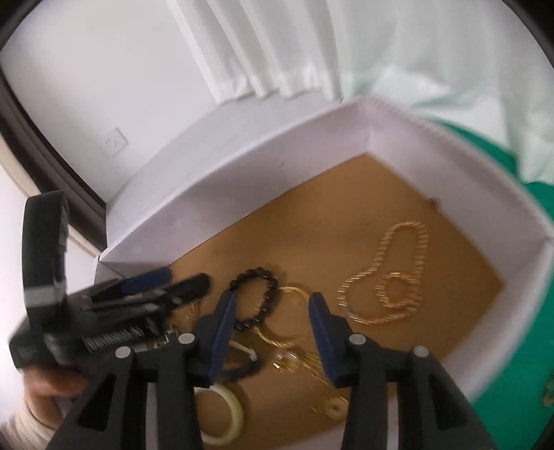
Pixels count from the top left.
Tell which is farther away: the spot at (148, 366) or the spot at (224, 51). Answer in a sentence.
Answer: Of the spot at (148, 366) and the spot at (224, 51), the one sitting further away is the spot at (224, 51).
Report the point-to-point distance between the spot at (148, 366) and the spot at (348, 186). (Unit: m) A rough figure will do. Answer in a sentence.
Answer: As the crow flies, the spot at (148, 366) to the spot at (348, 186) is 0.28 m.
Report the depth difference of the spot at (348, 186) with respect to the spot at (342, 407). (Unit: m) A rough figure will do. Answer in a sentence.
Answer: The additional distance from the camera to the spot at (348, 186), beyond the spot at (342, 407), is 0.15 m.
